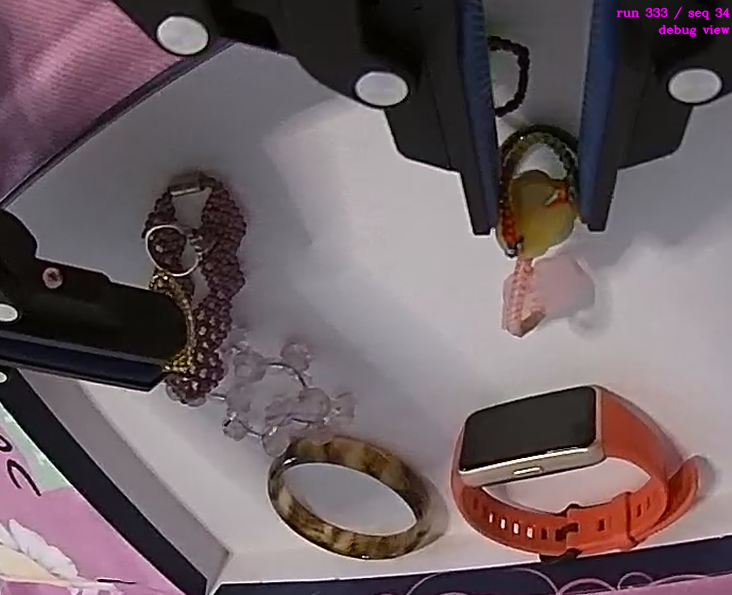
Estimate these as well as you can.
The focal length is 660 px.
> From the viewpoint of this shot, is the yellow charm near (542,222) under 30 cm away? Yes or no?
yes
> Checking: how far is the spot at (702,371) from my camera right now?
Roughly 16.0 cm from the viewpoint.
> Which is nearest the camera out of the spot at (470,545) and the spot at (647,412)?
Pretty sure it's the spot at (647,412).
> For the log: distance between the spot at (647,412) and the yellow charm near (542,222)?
About 8.4 cm.
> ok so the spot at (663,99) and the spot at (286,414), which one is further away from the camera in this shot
The spot at (286,414) is further away.
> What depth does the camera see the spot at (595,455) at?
Roughly 15.7 cm from the viewpoint.
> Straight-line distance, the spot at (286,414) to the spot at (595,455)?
About 10.2 cm apart.
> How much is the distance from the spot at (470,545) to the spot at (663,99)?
That's roughly 18.3 cm.
